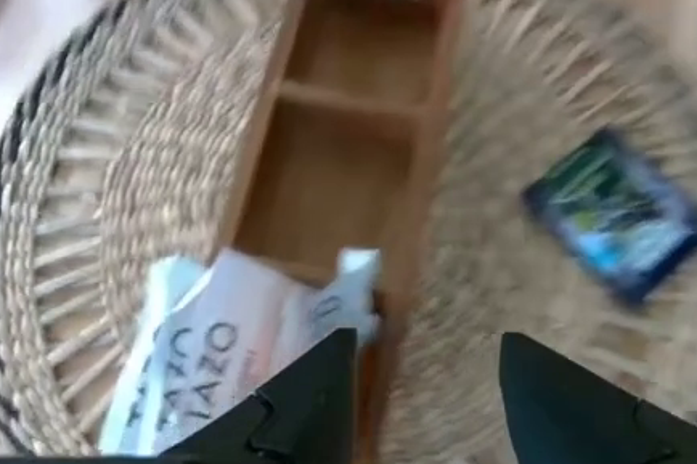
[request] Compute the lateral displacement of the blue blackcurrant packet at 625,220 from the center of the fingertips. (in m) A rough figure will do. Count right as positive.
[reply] +0.10
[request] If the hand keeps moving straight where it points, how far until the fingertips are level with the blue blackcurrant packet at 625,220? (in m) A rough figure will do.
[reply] 0.15
